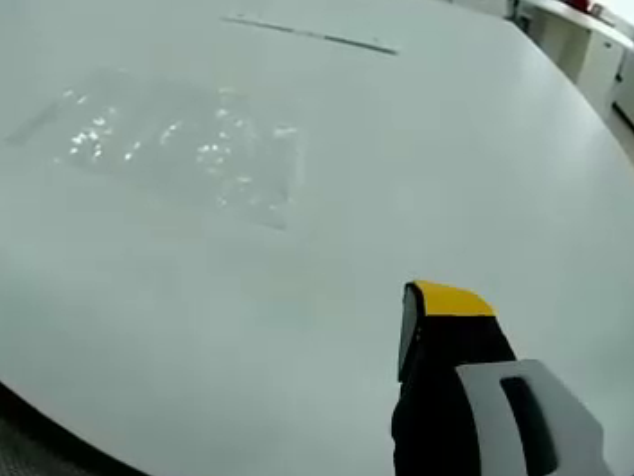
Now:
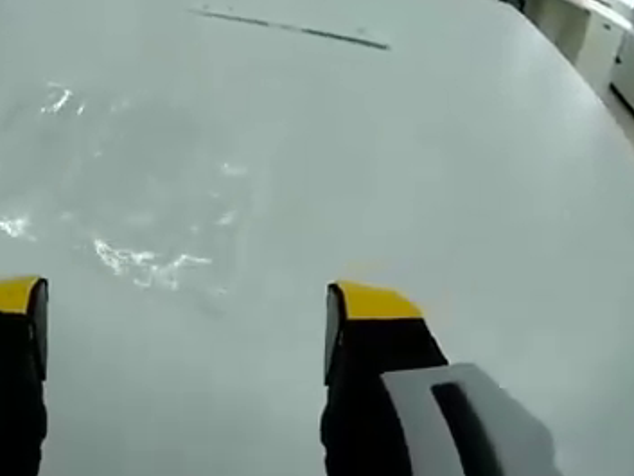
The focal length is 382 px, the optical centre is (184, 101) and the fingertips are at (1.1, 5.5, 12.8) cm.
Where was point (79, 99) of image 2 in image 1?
[127, 88]
